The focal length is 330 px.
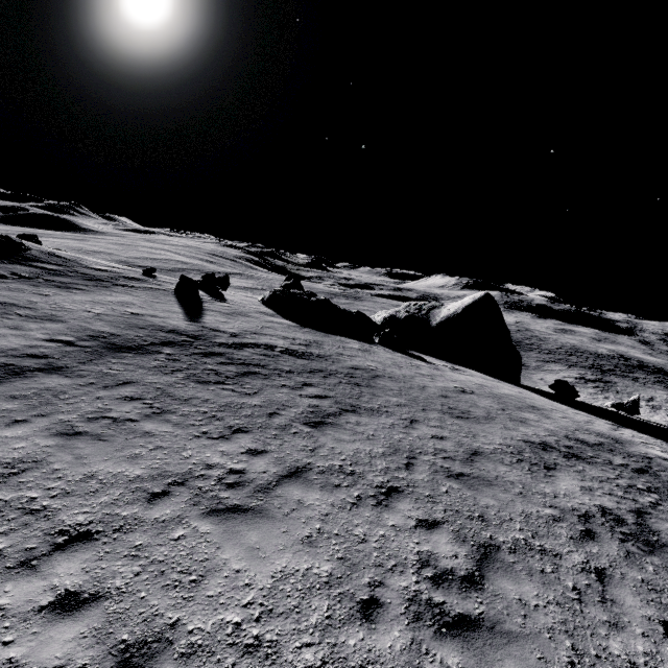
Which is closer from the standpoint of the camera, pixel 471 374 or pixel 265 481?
pixel 265 481

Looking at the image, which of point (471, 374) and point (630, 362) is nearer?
point (471, 374)

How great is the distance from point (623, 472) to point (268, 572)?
12045mm

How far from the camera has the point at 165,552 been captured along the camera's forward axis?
16.8 ft

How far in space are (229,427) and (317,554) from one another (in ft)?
14.1

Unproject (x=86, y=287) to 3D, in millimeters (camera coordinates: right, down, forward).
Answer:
(-14542, -2725, 19594)

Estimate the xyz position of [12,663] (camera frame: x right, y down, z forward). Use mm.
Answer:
(-3433, 3510, 3561)

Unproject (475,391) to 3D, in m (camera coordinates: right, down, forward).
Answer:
(6.91, 2.83, 16.31)

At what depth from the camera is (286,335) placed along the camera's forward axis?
18.9 metres

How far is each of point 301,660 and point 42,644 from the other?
295cm

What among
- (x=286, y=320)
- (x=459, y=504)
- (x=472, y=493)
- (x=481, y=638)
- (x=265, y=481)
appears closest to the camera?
(x=481, y=638)

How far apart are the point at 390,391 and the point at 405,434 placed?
342 cm

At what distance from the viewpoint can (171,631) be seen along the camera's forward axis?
412cm

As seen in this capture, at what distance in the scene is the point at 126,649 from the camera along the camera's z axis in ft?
12.7

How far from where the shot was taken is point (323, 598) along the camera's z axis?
491cm

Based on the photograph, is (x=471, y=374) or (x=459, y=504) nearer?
(x=459, y=504)

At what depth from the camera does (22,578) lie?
14.4 ft

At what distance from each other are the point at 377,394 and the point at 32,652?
1082 centimetres

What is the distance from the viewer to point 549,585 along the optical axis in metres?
5.94

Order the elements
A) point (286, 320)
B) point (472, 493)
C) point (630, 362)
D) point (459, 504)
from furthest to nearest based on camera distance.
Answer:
point (630, 362), point (286, 320), point (472, 493), point (459, 504)

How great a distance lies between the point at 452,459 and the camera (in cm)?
946

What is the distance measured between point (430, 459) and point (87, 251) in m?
89.9

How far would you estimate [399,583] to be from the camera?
5391 millimetres
